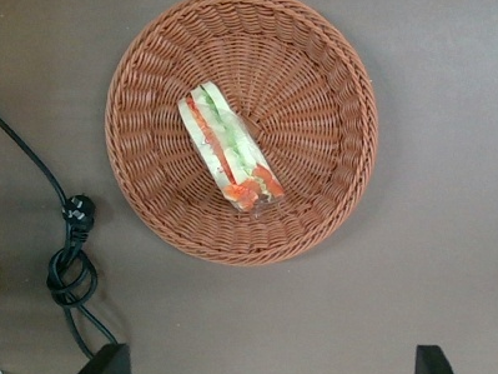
(1) Estimate how much forward motion is left before the fingertips draw level with the round reddish-brown basket at pixel (288, 71). Use millimetres.
Solution: 409
(2) The round reddish-brown basket at pixel (288, 71): does the gripper go up or down in its camera picture to point straight at it?
Solution: up
